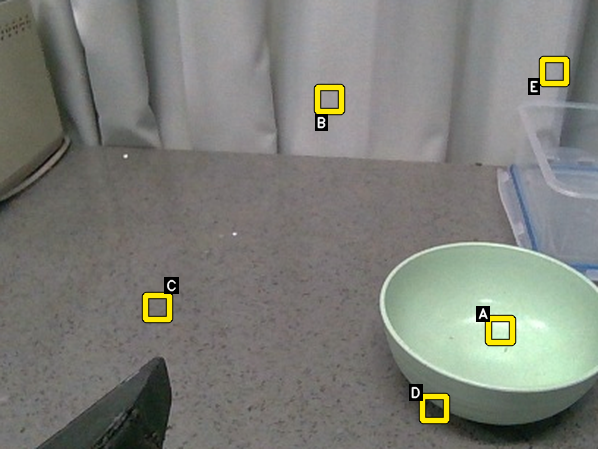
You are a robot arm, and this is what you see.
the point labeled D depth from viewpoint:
33.7 centimetres
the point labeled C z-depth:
44.1 centimetres
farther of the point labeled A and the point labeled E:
The point labeled E
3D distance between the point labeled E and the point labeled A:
33.1 centimetres
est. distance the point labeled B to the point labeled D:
39.0 centimetres
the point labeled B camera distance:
63.7 centimetres
